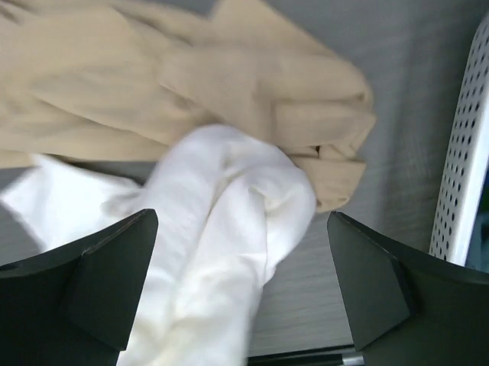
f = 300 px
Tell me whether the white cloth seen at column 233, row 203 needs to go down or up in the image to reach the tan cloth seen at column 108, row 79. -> Up
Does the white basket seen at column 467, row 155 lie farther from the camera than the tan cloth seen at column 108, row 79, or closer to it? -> Closer
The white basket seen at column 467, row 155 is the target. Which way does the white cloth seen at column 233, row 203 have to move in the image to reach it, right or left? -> Right
